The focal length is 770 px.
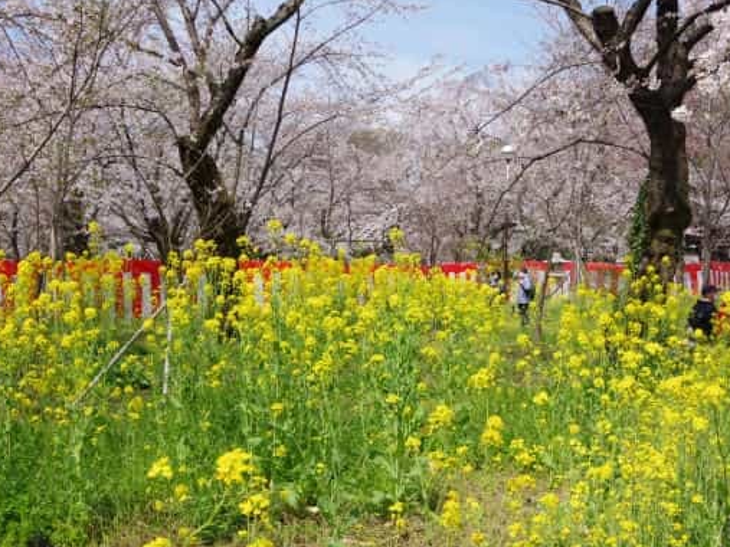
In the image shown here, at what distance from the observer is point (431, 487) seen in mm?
4163

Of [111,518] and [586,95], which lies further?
[586,95]

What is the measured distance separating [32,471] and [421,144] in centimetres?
2401

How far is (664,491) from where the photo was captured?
3525 millimetres

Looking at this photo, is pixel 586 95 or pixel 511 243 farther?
pixel 511 243

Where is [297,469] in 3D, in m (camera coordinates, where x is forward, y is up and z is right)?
(4.08, -1.04, -0.36)

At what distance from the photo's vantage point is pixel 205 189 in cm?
883

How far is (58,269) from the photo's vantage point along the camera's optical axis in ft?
21.9

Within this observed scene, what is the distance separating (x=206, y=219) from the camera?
816 centimetres

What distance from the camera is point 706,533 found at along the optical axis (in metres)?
3.21

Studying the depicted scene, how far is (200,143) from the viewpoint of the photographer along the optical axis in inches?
339

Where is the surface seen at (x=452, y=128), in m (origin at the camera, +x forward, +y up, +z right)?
(25.93, 4.89, 2.97)

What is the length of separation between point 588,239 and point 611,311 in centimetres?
1864

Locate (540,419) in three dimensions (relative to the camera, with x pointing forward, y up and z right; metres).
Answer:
(5.14, -0.99, 1.19)

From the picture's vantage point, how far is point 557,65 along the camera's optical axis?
10.3 m

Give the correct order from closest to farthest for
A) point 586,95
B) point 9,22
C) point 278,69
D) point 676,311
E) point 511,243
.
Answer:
1. point 9,22
2. point 676,311
3. point 586,95
4. point 278,69
5. point 511,243

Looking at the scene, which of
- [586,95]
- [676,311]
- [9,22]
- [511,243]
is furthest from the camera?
[511,243]

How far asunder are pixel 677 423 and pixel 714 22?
5.13 meters

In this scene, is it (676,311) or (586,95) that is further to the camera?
(586,95)

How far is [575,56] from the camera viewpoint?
1064 cm

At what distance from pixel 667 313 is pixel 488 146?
3906 mm

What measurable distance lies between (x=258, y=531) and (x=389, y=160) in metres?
22.9

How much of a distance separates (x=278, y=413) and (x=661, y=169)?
19.8 feet
